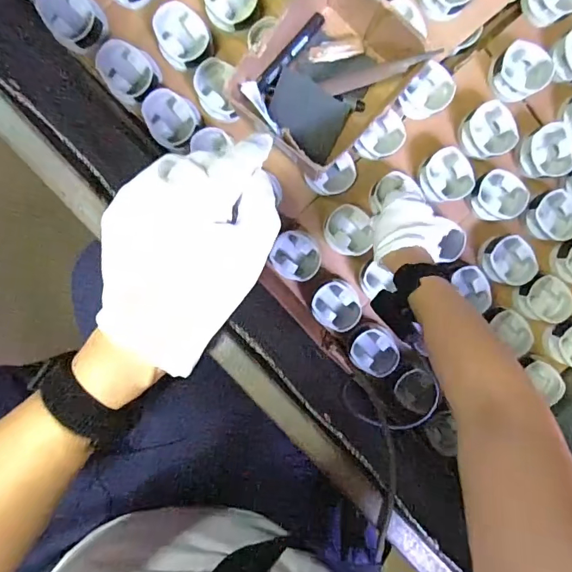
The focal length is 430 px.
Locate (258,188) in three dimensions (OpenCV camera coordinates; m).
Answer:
(-0.017, -0.061, 0.274)

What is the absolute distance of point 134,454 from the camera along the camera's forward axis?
402 mm

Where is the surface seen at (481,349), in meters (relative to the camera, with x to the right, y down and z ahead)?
(0.170, 0.055, 0.369)

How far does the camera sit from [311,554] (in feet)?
1.194

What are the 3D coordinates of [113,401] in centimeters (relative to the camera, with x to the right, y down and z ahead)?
(-9.7, 6.5, 25.2)

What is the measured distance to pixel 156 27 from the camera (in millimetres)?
611

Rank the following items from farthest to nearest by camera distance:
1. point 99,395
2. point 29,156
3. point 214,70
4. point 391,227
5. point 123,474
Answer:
point 214,70
point 391,227
point 123,474
point 29,156
point 99,395

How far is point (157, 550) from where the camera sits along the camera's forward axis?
340 mm

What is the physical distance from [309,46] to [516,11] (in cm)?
34.2

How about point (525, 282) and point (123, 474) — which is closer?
point (123, 474)

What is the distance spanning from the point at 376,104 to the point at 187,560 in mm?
569

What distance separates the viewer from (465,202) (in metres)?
0.667

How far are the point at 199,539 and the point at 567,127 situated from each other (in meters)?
0.715

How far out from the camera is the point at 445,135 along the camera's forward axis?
26.08 inches

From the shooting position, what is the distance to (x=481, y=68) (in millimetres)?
645

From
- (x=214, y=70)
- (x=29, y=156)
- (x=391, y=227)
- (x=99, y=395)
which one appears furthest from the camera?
(x=214, y=70)

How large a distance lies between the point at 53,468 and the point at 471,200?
62.9 cm

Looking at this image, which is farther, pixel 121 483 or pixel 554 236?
pixel 554 236

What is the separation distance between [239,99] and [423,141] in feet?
0.985

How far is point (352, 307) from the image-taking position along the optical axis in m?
0.676

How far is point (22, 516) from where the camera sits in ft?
0.814

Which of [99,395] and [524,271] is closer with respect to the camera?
[99,395]

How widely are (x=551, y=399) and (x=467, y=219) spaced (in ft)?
1.023
